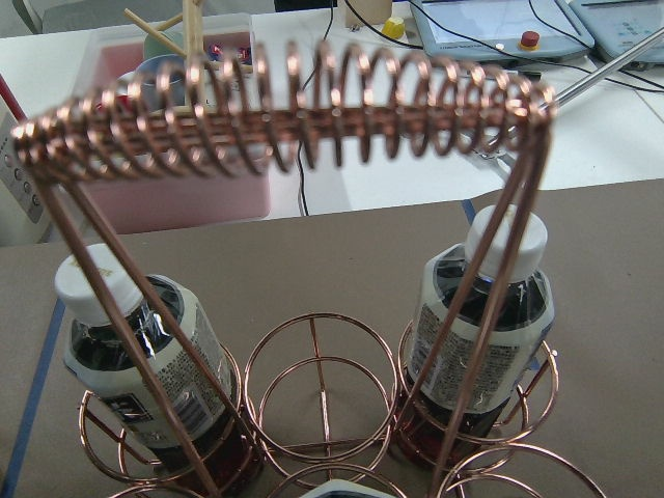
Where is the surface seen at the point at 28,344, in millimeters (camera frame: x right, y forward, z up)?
(-264, 418, -81)

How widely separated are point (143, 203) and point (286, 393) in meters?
0.33

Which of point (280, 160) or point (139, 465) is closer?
point (280, 160)

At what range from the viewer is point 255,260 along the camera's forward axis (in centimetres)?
46.7

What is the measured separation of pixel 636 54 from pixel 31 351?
0.94m

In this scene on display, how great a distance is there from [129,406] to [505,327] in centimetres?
17.1

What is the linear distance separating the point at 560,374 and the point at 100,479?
35.8 cm

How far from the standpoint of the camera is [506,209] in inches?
4.37

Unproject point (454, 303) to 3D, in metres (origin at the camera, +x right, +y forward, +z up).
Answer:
(0.039, 0.155, -0.017)

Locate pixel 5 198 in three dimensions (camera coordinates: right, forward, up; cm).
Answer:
(-36.3, 53.4, 5.9)

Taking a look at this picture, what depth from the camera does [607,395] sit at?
0.37 metres

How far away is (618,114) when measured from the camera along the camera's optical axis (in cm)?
76.3

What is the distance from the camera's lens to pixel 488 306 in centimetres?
12.1

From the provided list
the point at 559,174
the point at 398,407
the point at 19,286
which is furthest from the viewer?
the point at 559,174

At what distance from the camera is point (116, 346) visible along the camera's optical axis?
20.4 cm

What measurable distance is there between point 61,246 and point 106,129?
474 mm

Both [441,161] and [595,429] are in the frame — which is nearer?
[595,429]

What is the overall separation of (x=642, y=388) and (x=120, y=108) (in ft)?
1.40

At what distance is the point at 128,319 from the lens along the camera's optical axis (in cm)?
20.3

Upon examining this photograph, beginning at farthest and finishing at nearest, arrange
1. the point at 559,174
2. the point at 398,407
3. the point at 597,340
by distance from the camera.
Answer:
the point at 559,174 → the point at 597,340 → the point at 398,407

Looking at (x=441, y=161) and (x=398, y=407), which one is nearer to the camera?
(x=398, y=407)

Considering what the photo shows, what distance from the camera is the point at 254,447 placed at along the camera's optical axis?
0.30 m

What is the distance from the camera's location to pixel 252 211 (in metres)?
0.63
